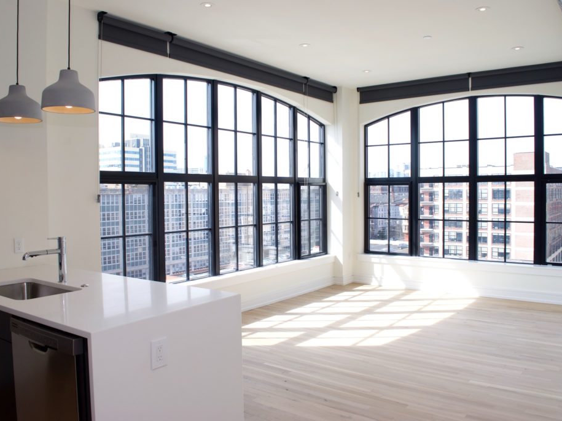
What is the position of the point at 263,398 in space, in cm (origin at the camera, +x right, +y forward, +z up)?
(-12, 333, -134)

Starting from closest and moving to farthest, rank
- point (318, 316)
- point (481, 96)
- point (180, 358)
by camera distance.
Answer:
point (180, 358) → point (318, 316) → point (481, 96)

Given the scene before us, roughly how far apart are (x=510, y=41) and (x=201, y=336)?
4636 millimetres

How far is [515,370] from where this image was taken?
377cm

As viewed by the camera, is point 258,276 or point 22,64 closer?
point 22,64

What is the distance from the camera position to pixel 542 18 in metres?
4.35

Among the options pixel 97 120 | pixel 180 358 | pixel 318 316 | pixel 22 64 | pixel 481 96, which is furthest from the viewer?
pixel 481 96

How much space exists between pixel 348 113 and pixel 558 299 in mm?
3879

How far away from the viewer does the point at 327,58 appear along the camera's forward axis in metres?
5.64

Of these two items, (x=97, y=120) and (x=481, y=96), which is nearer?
(x=97, y=120)

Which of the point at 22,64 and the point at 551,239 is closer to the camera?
the point at 22,64

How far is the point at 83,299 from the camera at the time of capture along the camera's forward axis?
2409mm

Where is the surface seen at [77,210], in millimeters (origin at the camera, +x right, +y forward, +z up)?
(-1710, 3944, -2)

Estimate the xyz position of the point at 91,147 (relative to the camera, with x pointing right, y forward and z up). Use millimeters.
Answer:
(-1633, 4034, 542)

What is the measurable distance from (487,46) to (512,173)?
195cm

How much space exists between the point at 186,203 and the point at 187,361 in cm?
299

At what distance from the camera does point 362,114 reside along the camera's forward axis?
7.43 metres

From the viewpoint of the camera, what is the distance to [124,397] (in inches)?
77.5

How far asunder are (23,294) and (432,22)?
4.12 meters

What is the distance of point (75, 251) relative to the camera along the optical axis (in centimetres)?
393

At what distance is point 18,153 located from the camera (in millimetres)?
3374

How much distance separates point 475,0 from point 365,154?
3.74 meters

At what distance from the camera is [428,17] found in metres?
4.30
